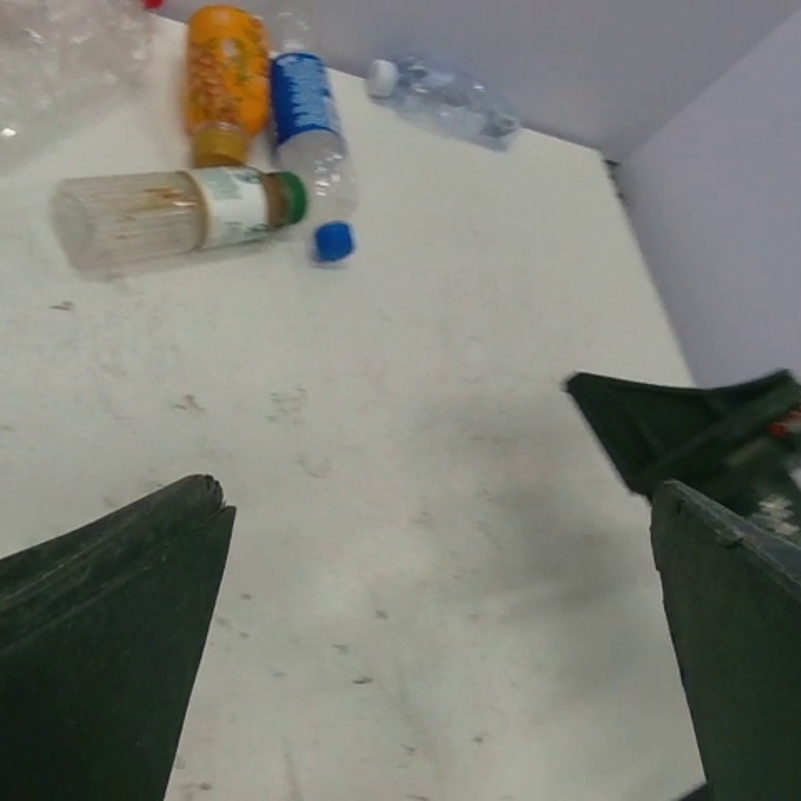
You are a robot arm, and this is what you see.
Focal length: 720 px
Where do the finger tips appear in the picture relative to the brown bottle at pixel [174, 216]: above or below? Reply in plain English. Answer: The finger tips appear below the brown bottle at pixel [174, 216] in the picture.
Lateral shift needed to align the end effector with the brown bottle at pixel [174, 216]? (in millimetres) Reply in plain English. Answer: 181 millimetres left.
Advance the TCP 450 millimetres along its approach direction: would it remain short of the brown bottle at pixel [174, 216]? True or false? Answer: False.
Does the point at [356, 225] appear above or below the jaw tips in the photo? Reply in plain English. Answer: In the photo, the point at [356, 225] is above the jaw tips.
